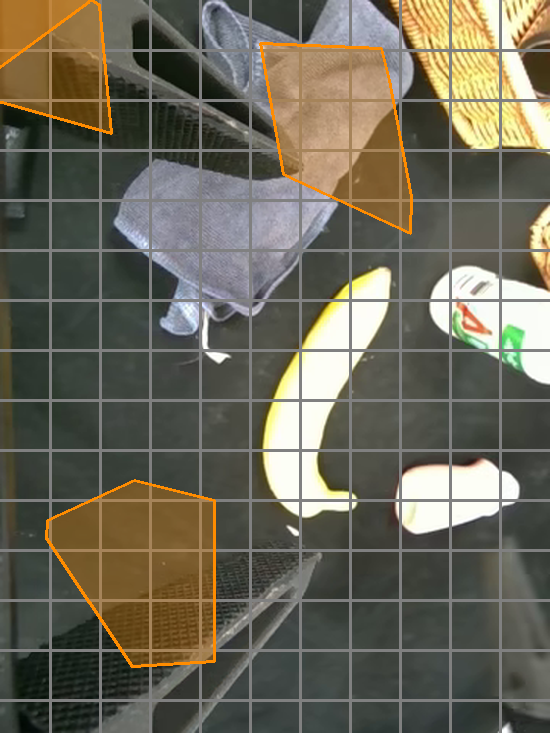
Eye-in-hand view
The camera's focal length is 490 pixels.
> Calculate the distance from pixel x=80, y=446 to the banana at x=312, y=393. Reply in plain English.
Best guess: 14.3 cm.
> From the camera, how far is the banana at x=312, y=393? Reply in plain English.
Depth: 31.2 cm.
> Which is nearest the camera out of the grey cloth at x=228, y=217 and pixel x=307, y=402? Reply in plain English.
That's the grey cloth at x=228, y=217.
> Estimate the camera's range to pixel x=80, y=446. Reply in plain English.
I'd estimate 29.7 cm.
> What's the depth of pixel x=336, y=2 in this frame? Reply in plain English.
Its depth is about 22.0 cm.
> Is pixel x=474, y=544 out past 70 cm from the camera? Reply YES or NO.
NO
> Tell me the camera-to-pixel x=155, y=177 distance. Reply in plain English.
The depth is 22.8 cm.
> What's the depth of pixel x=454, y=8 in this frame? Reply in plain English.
Roughly 23.0 cm from the viewpoint.
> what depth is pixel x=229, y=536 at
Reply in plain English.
Around 37.0 cm.
